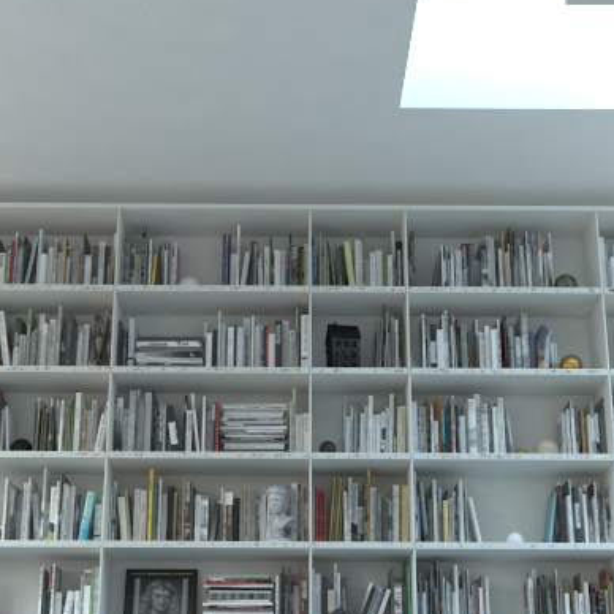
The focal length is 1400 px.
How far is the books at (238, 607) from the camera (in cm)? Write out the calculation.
Opposite edges: (203, 606), (273, 606)
True span ≈ 28.8 cm
Apparent span = 273 - 203 = 70 px
Depth = focal length · true span / apparent span = 1400 · 28.8 / 70 = 576.0 cm
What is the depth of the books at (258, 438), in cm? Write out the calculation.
Opposite edges: (220, 440), (287, 435)
True span ≈ 28.9 cm
Apparent span = √((287 - 220)² + (440 - 435)²) = 67 px
Depth = focal length · true span / apparent span = 1400 · 28.9 / 67 = 603.9 cm
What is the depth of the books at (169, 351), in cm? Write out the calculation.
Opposite edges: (135, 347), (203, 350)
True span ≈ 29.8 cm
Apparent span = √((203 - 135)² + (350 - 347)²) = 68 px
Depth = focal length · true span / apparent span = 1400 · 29.8 / 68 = 613.5 cm
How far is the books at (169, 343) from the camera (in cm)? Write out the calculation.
Opposite edges: (135, 344), (202, 343)
True span ≈ 29.3 cm
Apparent span = √((202 - 135)² + (344 - 343)²) = 67 px
Depth = focal length · true span / apparent span = 1400 · 29.3 / 67 = 612.2 cm
